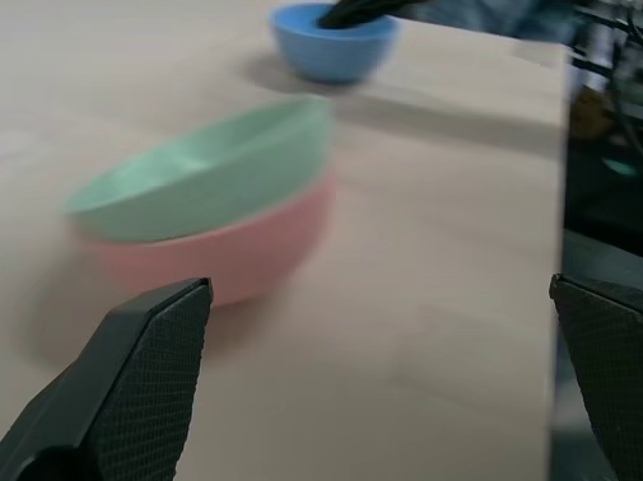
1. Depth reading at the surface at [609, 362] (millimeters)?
79 mm, roughly.
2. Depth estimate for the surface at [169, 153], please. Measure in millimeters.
Maybe 293 mm.
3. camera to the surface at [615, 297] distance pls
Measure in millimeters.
Roughly 80 mm from the viewpoint.
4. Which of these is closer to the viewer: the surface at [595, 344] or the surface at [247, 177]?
The closer one is the surface at [595, 344].
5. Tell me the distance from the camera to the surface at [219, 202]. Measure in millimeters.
It's roughly 200 mm from the lens.
